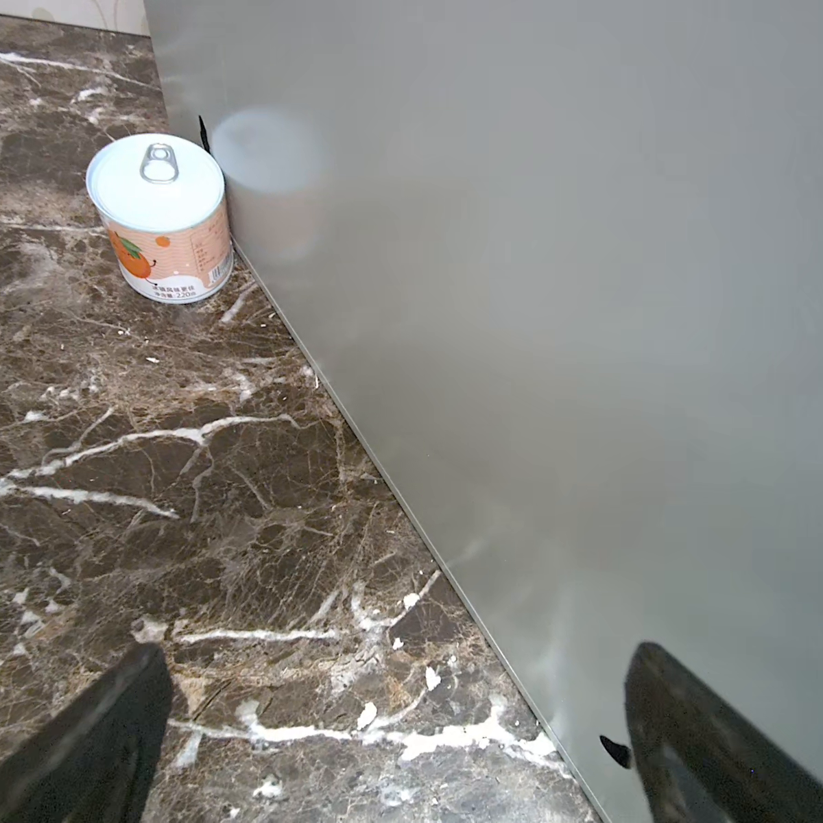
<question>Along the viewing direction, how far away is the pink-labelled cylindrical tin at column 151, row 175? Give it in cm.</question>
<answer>Its depth is about 27.8 cm.</answer>
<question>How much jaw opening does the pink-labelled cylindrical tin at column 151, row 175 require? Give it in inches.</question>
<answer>It's about 2.8 in across.</answer>
